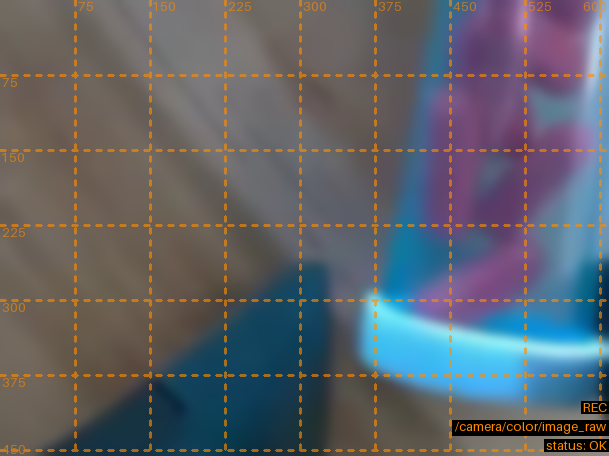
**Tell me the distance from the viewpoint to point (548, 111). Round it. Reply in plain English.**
Looks like 4 inches.

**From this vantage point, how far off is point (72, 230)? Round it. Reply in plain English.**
Somewhere near 4 inches.

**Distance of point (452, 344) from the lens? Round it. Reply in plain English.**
Roughly 4 inches.

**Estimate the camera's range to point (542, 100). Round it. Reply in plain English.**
About 4 inches.

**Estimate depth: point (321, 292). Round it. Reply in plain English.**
I'd estimate 4 inches.

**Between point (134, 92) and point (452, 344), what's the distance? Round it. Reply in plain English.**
Straight line: 2 inches.

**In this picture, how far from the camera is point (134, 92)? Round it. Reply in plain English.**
The depth is 4 inches.

